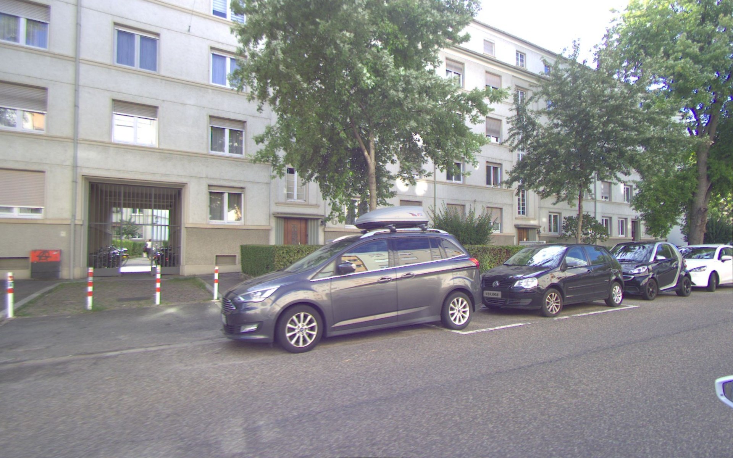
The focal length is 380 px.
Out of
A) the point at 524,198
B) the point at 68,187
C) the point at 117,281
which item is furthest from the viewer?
the point at 524,198

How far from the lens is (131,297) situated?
9.70 m

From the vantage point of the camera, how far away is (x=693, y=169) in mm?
22435

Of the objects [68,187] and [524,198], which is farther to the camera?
[524,198]

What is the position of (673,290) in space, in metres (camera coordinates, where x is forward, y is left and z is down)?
(10.82, -8.75, 1.62)

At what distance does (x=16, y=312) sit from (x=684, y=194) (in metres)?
30.2

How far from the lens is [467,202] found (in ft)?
81.1

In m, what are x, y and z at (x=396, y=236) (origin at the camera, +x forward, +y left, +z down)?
(6.26, -0.45, 0.07)

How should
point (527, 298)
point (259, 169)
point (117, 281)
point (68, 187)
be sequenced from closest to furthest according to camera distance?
1. point (527, 298)
2. point (117, 281)
3. point (68, 187)
4. point (259, 169)

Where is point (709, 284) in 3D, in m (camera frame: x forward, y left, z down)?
(12.06, -10.92, 1.61)

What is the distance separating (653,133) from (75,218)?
21977 mm

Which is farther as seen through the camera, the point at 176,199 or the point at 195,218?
the point at 176,199

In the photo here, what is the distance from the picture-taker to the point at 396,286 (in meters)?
5.84

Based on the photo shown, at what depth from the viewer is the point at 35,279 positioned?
12637mm

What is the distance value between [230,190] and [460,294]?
46.3ft

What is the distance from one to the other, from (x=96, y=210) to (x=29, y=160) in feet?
16.5

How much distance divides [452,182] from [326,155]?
42.8 ft

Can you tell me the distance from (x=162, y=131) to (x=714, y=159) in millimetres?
29148

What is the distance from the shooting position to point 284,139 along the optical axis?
31.0 ft

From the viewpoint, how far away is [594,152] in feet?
48.8

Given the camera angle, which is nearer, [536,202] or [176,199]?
[176,199]

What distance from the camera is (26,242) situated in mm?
13468

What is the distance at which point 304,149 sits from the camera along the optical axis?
12.1 metres
